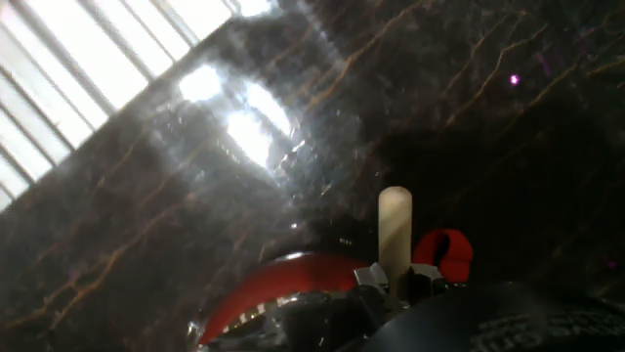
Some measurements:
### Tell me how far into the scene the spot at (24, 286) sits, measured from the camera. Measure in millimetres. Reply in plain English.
I'd say 394 mm.

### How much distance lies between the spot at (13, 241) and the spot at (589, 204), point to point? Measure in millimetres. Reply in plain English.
Around 503 mm, point to point.

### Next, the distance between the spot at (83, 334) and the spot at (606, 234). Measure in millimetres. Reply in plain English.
Close to 472 mm.

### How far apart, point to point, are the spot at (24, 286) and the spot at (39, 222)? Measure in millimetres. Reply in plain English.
61 mm or so.

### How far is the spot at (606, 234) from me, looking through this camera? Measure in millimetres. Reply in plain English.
The camera is 386 mm from the spot at (606, 234).

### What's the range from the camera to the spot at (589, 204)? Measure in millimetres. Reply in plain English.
It's roughly 383 mm from the lens.

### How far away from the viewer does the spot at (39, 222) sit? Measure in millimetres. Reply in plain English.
387 mm from the camera.

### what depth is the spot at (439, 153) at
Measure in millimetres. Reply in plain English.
The depth is 378 mm.

